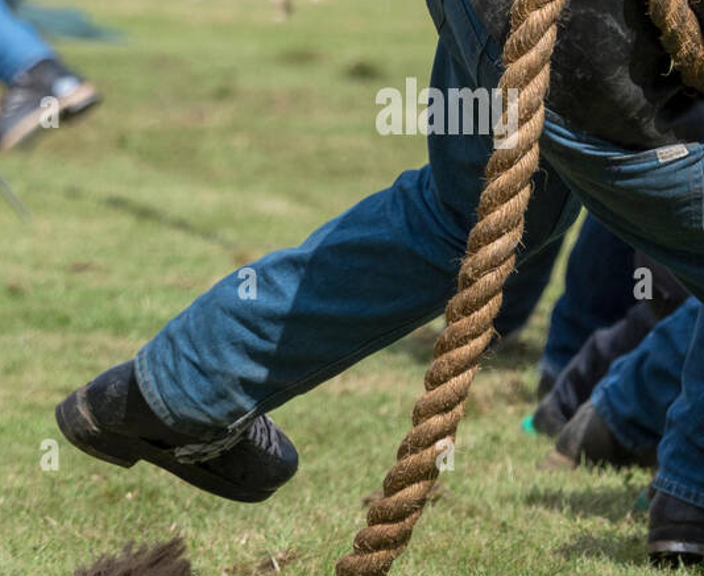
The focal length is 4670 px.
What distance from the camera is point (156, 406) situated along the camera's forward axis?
742 centimetres

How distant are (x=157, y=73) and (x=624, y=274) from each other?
11.3 meters

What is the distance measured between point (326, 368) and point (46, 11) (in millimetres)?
18145

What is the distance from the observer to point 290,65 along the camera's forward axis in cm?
2276

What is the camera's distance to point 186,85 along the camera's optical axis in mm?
21410

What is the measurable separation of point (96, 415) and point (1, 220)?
767 cm

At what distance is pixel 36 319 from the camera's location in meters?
12.5

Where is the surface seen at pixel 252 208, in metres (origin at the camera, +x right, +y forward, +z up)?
(-0.34, 15.76, 0.27)

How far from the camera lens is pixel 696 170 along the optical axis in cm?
654

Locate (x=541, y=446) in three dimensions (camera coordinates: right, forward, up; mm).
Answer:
(422, 10435, -353)

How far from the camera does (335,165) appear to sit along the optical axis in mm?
17483

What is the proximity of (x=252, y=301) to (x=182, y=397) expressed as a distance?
199 mm

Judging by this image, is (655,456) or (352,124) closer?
(655,456)

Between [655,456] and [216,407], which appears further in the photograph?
[655,456]

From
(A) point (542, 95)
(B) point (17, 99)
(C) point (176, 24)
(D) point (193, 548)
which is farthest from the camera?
(C) point (176, 24)

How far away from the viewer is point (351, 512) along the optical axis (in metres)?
9.30

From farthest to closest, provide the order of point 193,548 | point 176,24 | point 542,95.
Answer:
1. point 176,24
2. point 193,548
3. point 542,95

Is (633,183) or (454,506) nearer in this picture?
(633,183)

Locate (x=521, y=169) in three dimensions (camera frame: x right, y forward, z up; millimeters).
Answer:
(238, 6557, 167)

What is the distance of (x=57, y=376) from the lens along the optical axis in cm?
1135

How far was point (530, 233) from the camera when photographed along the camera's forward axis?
7.34 m

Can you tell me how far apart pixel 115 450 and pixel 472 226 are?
955mm

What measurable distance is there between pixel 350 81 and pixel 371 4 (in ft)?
21.8
